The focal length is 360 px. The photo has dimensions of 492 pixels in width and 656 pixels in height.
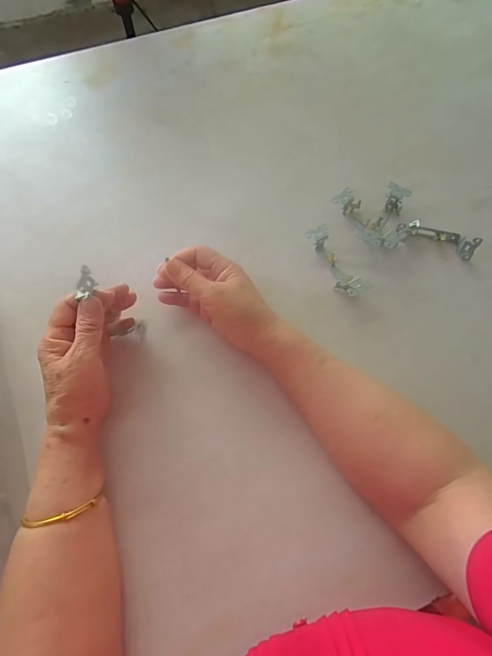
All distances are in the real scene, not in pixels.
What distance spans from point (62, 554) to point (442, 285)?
50.3 centimetres

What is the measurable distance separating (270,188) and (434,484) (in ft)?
1.372

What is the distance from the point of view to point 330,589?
34.1 cm

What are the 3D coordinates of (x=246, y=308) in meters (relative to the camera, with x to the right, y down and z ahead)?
(0.001, -0.019, 0.357)

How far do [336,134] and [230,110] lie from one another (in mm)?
173

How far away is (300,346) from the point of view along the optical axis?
0.364 m

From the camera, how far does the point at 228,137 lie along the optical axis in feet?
1.816

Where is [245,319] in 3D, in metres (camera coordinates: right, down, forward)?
(0.000, -0.009, 0.358)

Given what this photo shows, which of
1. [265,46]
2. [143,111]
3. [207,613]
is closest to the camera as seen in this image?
[207,613]

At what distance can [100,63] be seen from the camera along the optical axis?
0.607 m

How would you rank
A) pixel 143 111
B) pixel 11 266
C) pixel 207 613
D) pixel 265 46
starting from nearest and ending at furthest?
pixel 207 613 → pixel 11 266 → pixel 143 111 → pixel 265 46

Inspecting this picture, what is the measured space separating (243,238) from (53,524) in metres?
0.376

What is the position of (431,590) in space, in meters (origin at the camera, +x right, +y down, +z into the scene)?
(0.176, 0.249, 0.341)

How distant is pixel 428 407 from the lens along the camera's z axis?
432 mm

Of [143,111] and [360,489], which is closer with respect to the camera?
[360,489]

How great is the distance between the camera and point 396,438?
1.050 ft

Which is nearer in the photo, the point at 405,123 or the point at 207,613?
the point at 207,613

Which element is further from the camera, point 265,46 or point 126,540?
point 265,46

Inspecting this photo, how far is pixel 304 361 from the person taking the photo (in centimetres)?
35.7

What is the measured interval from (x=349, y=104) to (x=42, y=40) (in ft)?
7.128

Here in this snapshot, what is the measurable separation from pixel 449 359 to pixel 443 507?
0.199 metres

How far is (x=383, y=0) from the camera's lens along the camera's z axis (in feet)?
2.152

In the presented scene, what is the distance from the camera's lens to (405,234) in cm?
46.3
